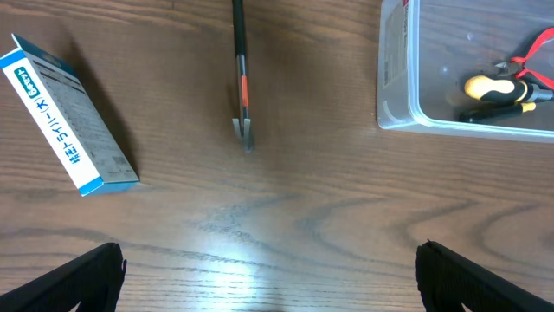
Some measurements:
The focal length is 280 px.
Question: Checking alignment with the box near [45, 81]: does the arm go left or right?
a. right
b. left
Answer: b

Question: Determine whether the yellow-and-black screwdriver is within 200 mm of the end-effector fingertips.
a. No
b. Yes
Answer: a

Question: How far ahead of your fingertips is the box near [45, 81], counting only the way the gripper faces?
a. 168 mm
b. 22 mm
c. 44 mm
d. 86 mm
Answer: a

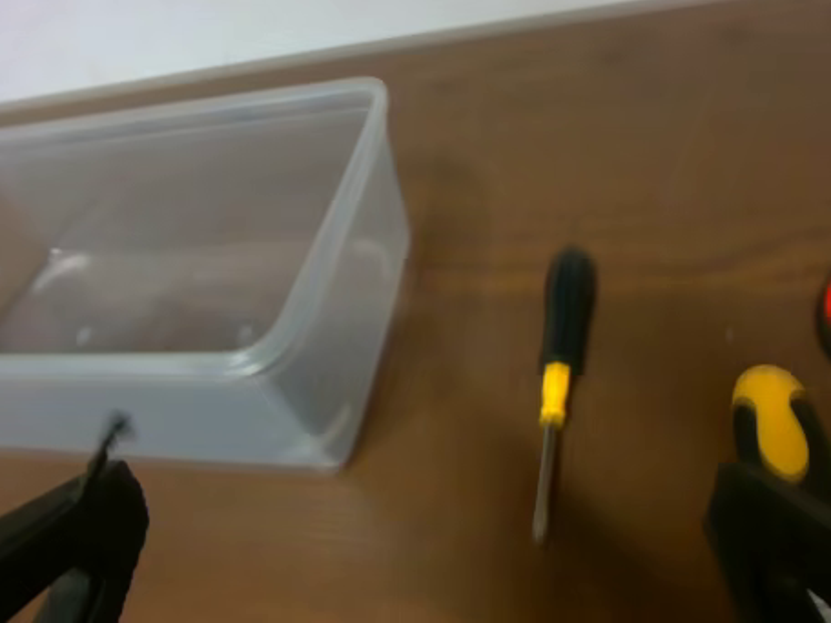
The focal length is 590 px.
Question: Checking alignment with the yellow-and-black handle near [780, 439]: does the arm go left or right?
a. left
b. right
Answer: b

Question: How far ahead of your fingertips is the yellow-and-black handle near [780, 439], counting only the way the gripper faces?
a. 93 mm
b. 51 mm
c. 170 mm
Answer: a

